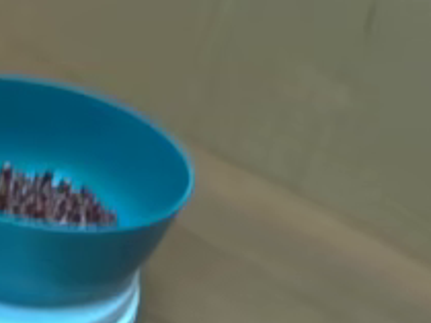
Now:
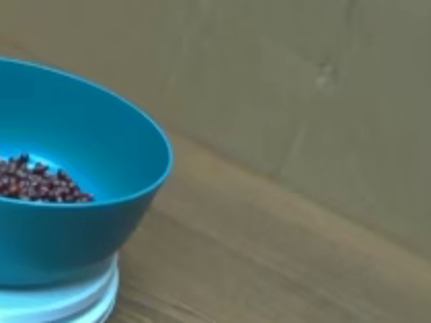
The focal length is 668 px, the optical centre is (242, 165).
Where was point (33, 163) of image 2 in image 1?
[57, 180]
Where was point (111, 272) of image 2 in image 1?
[133, 289]
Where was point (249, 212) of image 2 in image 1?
[267, 227]
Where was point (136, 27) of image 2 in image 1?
[158, 42]
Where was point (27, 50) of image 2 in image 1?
[51, 63]
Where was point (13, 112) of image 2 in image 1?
[38, 131]
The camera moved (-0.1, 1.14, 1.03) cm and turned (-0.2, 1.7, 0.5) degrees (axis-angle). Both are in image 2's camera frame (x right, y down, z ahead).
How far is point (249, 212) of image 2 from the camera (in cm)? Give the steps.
Match in image 1: (267, 227)
Lens distortion: small
With the camera's turn undone = (267, 227) rotated by (0.2, -1.7, -0.5) degrees = (248, 224)
Shift in y = 224 - 212 = 12 px
Pixels from centre = 224 - 165 = 59 px
Depth = (focal length × move down - pixels from centre × move ahead) / shift = (668 × 1.14 - 59 × 1.03) / 12 = (761.52 - 60.77) / 12 = 700.75 / 12 = 58.4 cm
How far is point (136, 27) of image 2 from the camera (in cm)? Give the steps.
Match in image 1: (158, 42)
Lens distortion: small
With the camera's turn undone = (158, 42) rotated by (0.2, -1.7, -0.5) degrees = (137, 40)
Shift in y = 40 - 27 = 13 px
Pixels from centre = 40 - 165 = -125 px
Depth = (focal length × move down - pixels from centre × move ahead) / shift = (668 × 1.14 - (-125) × 1.03) / 13 = (761.52 - (-128.75)) / 13 = 890.27 / 13 = 68.5 cm
